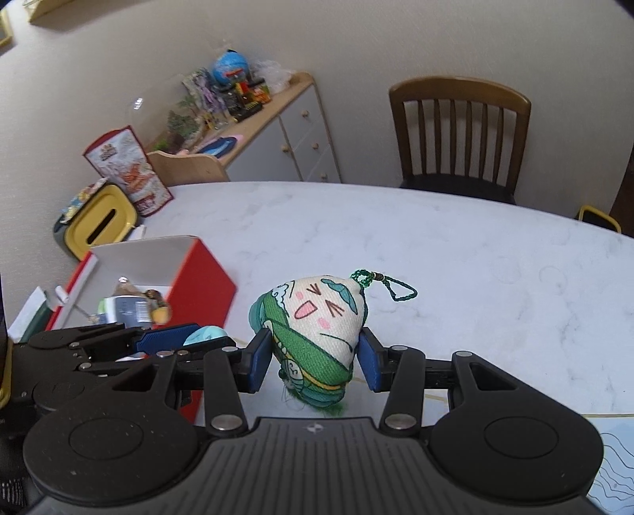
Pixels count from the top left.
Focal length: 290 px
distance from camera to pixel (149, 152)?
1: 30.3 cm
2: 65.3 cm
3: 14.1 cm
4: 140.8 cm
-> 2
the camera and pixel (199, 380) less than 4 cm apart?
1: Yes
2: No
-> 2
Who's closer to the camera, pixel (81, 113) or pixel (443, 248)?
1: pixel (81, 113)
2: pixel (443, 248)
-> 2
